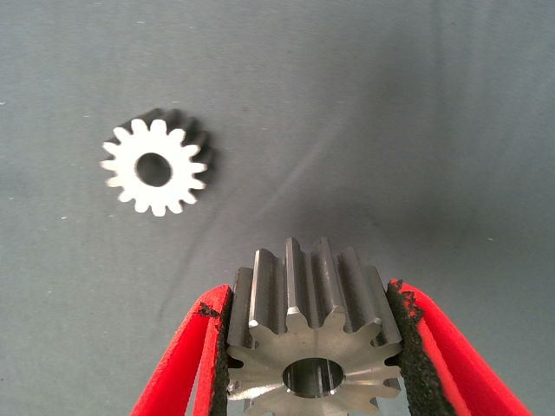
**the depth at the larger gear located at (308, 347)?**
7.8 cm.

**What's the camera's distance to the spot at (238, 198)?**
17.0 cm.

**Camera distance of the spot at (250, 383)?**
8.4 cm.

**Determine whether the spot at (316, 345) is located at a distance greater than 4.4 cm from the camera. True or false?**
True.

**How far from the camera would you say the spot at (127, 133) is?**
13.1 cm.

**At what distance from the camera does the spot at (192, 32) appear?**
13.8 cm.

**does the camera sit more than 7.7 cm from the spot at (71, 55)
True or false?**
True.

